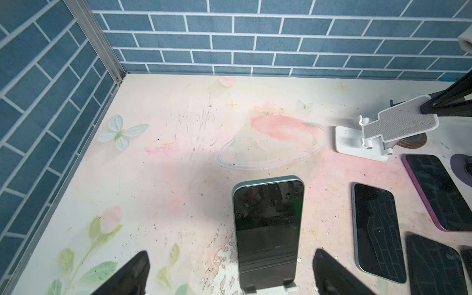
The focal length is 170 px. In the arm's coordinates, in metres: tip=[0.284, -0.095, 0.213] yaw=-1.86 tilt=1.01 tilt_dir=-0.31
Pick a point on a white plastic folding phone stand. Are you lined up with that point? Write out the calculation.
White plastic folding phone stand: pixel (400, 122)
Where the gripper would land, going straight down: (224, 265)
Error right in the image: about 0.313 m
Error up in the image: about 0.202 m
Image right, in the arm's axes = (cos(yaw), sin(yaw)) = (cos(-1.86), sin(-1.86)) = (-0.285, -0.958)
Image up, in the arm's axes = (-sin(yaw), cos(yaw)) = (0.958, -0.285)
Move = error right * image right + error up * image up = 0.313 * (-0.285, -0.958) + 0.202 * (0.958, -0.285) = (0.104, -0.357) m
Goal = tip + move = (0.284, -0.095) + (0.104, -0.357) = (0.388, -0.452) m
Length of the move = sqrt(0.104^2 + (-0.357)^2) = 0.372 m
Lined up (within 0.02 m)? 0.372 >= 0.02, so no
